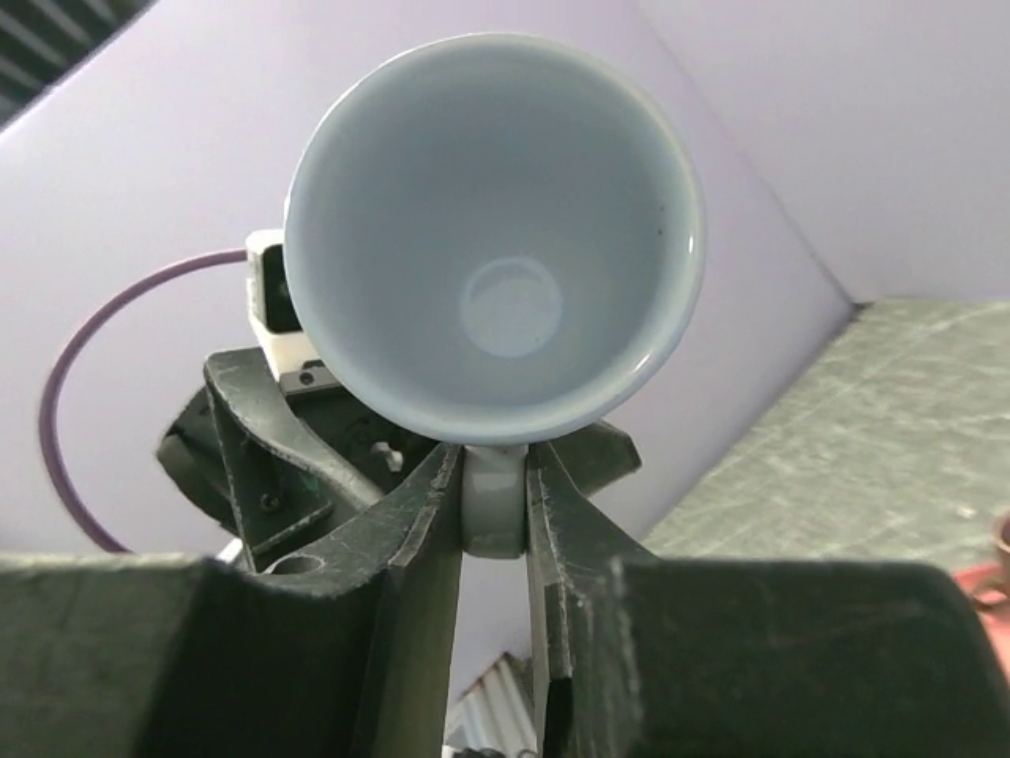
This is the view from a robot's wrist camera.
Prompt: Is the light blue mug located up or down from the small brown cup, as seen in the picture?
Response: up

Prompt: Is the light blue mug more than 0.2 meters wide?
Response: Nope.

Prompt: To be centred horizontally in the shot, must the small brown cup move to the right or to the left?
Response: left

Prompt: To be at the small brown cup, must the light blue mug go farther from the camera or closer to it?
Response: farther

Prompt: For the light blue mug to end up at the small brown cup, does it shift right or left?
Response: right

